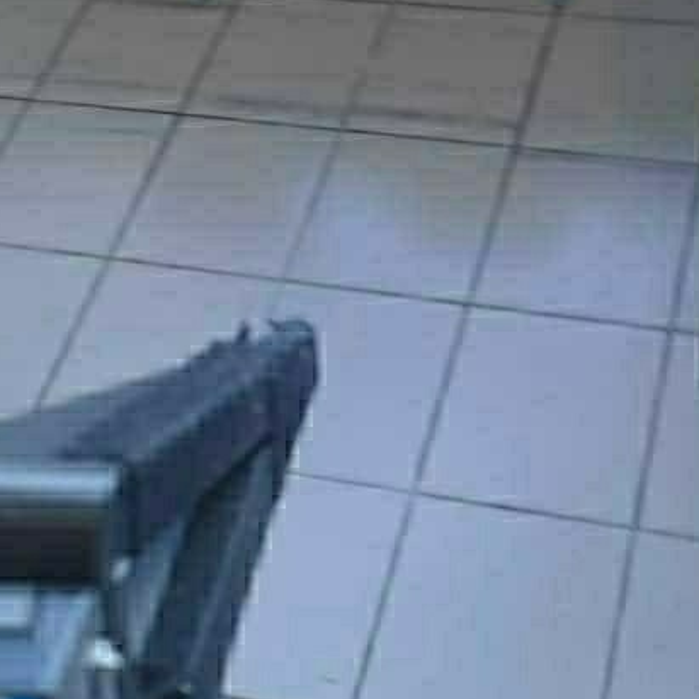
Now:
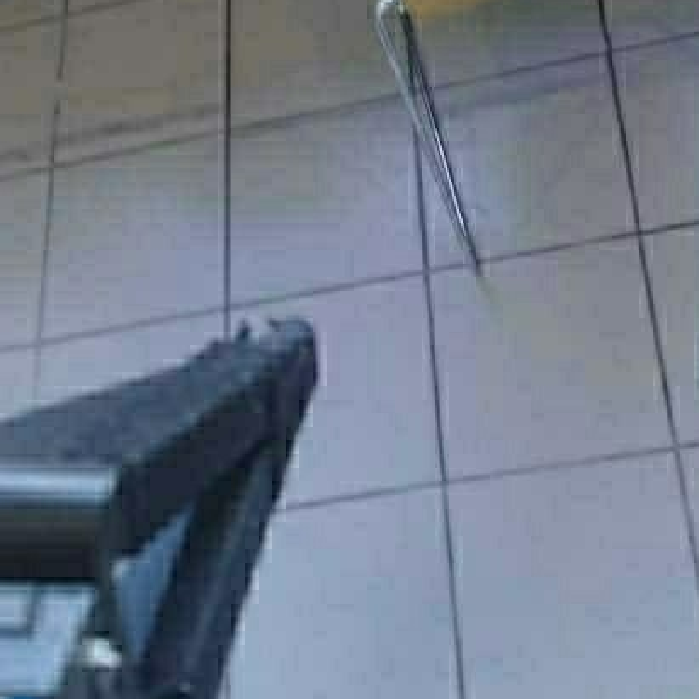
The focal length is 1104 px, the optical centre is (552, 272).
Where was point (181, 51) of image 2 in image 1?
[491, 64]
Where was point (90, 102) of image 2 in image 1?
[395, 84]
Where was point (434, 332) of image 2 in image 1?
[665, 392]
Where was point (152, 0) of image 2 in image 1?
[476, 11]
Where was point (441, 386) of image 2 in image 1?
[659, 446]
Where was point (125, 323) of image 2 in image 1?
[372, 292]
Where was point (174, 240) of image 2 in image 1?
[439, 231]
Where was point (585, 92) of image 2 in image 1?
out of view
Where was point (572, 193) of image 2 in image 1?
out of view
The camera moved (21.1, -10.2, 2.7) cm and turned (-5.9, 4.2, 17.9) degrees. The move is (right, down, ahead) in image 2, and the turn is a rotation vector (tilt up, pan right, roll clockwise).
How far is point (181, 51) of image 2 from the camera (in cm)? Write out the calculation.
Match in image 1: (491, 64)
Lens distortion: small
Without the rotation = (491, 64) rotated by (5.9, -4.2, -17.9) degrees = (327, -14)
Parallax in x = 327 − 181 = 146 px
Pixels from centre = 327 − 552 = -225 px
Depth = (focal length × move right − pixels from centre × move ahead) ÷ parallax = (1104 × 21.1 − (-225) × 2.7) ÷ 146 = (23294.4 − (-607.5)) ÷ 146 = 23901.9 ÷ 146 = 163.7 cm
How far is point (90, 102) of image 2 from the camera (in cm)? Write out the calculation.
Match in image 1: (395, 84)
Lens distortion: small
Without the rotation = (395, 84) rotated by (5.9, -4.2, -17.9) degrees = (238, 35)
Parallax in x = 238 − 90 = 148 px
Pixels from centre = 238 − 552 = -314 px
Depth = (focal length × move right − pixels from centre × move ahead) ÷ parallax = (1104 × 21.1 − (-314) × 2.7) ÷ 148 = (23294.4 − (-847.8)) ÷ 148 = 24142.2 ÷ 148 = 163.1 cm
